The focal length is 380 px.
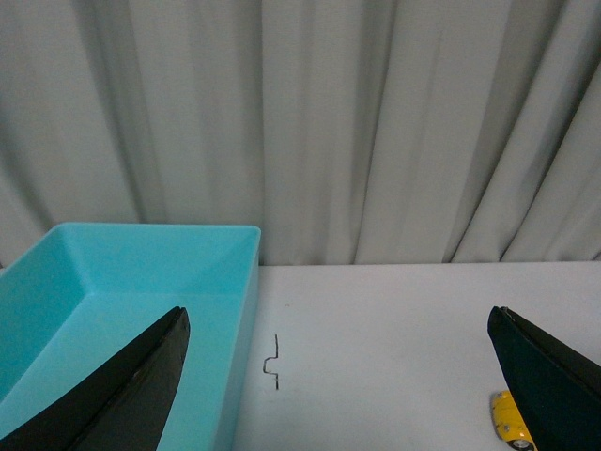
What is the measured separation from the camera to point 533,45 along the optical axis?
392 millimetres

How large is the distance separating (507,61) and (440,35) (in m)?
0.09

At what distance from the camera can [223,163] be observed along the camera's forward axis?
1.435 ft

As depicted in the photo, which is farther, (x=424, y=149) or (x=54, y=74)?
(x=424, y=149)

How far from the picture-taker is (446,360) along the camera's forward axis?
1.322 ft

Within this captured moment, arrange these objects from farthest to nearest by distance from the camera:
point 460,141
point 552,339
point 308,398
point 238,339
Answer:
point 460,141
point 308,398
point 238,339
point 552,339

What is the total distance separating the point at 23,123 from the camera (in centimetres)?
40.4

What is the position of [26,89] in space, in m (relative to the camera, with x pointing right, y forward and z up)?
(-0.282, 0.382, 0.145)

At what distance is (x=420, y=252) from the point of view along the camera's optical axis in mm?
535

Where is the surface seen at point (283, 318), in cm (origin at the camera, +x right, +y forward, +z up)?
(-2.0, 44.8, -10.5)

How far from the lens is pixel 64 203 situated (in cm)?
46.3

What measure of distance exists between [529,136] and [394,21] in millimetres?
213

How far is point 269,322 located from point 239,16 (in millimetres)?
326

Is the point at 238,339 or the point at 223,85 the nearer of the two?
the point at 238,339

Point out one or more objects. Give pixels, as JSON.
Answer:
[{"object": "bin", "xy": [142, 272]}]

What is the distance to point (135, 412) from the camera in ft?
0.24

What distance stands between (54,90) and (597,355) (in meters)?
0.64

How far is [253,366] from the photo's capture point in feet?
1.28
